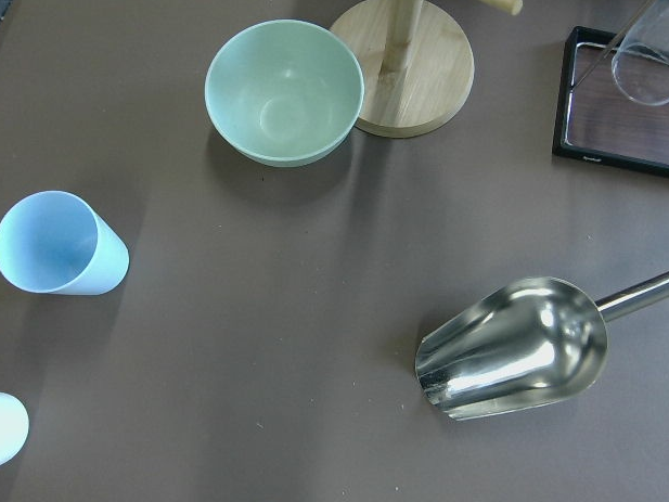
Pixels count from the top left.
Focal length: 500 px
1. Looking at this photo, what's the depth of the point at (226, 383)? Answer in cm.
approximately 42.1 centimetres
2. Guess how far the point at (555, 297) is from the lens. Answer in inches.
approximately 15.8 inches
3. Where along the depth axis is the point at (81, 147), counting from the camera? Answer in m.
approximately 0.473 metres
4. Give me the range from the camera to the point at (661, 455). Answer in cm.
approximately 40.8 centimetres
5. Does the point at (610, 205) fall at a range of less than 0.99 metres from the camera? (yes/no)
yes
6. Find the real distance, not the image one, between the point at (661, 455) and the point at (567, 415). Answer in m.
approximately 0.081 metres
